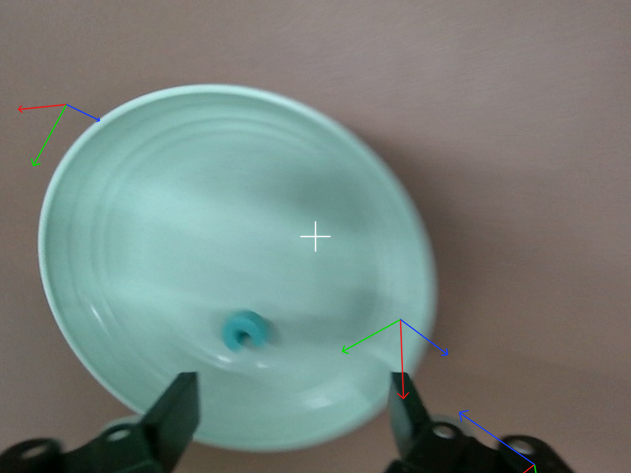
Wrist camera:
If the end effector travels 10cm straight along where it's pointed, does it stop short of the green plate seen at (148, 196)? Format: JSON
{"value": false}
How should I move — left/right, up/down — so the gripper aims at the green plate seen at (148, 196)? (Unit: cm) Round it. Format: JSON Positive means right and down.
{"right_cm": -8, "down_cm": -8}
